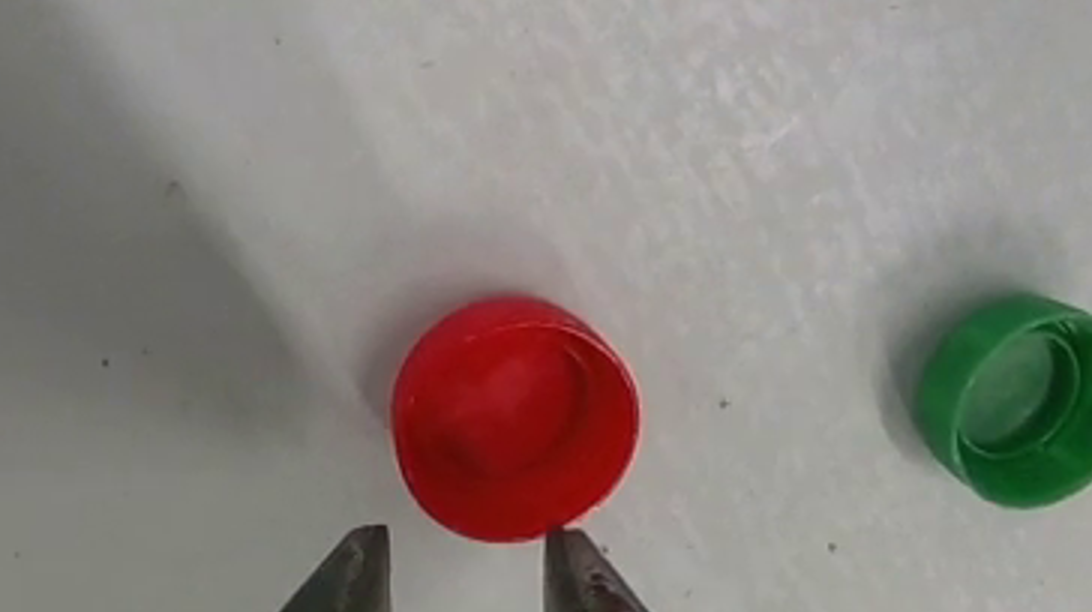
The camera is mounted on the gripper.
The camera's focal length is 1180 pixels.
Input: For someone standing across from the camera and looking straight back at it, is the red cap at (517,412) to the right or left of the green cap at (1030,388)?
Output: right
Input: For someone opposite the camera, to bring the red cap at (517,412) closer to the green cap at (1030,388), should I say move it to your right or left?
Output: left
